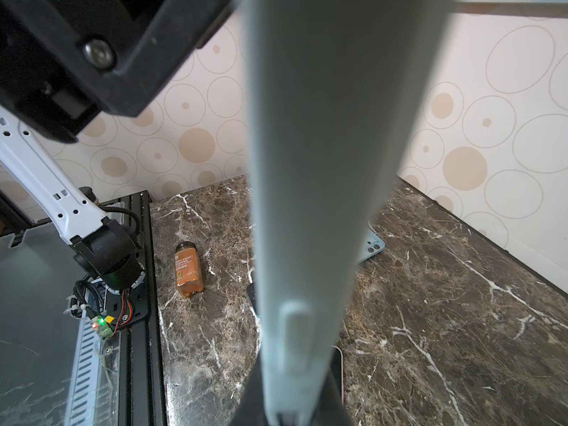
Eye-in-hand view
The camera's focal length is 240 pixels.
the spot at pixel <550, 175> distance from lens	44.6cm
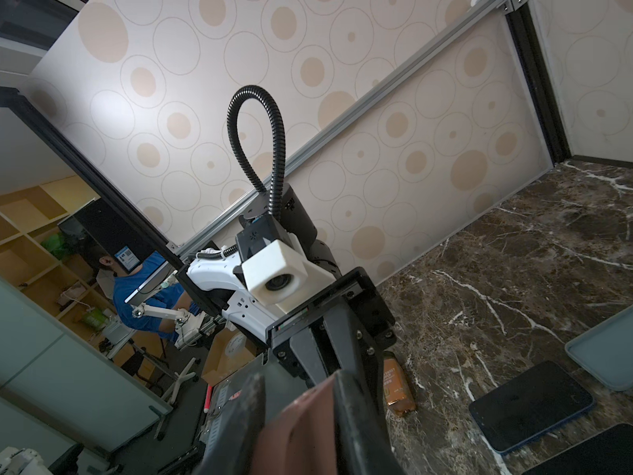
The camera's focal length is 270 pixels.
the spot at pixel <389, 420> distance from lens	50.4cm
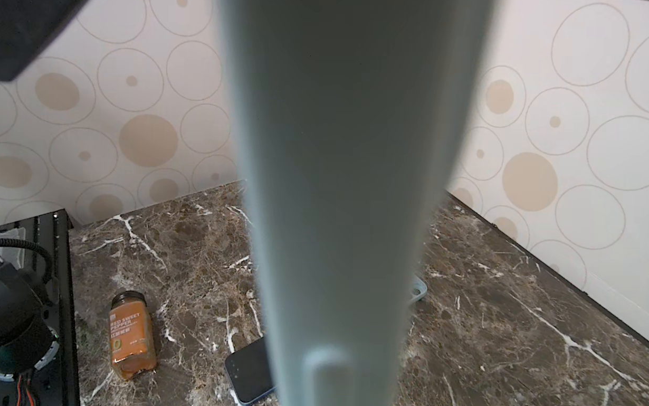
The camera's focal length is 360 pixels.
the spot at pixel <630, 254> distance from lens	53.3cm
